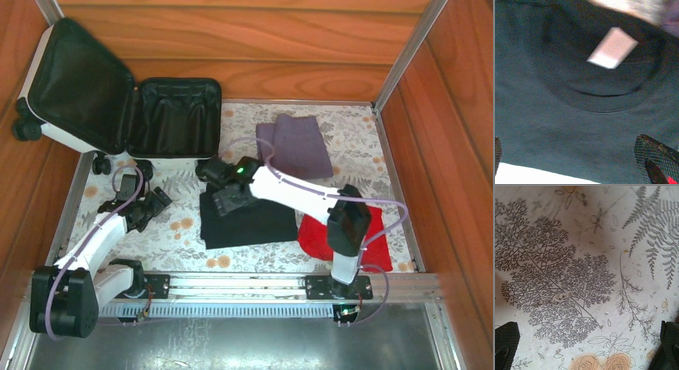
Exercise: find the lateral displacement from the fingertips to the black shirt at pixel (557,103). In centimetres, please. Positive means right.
-1.4
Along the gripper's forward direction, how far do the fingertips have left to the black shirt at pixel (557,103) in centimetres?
10.8
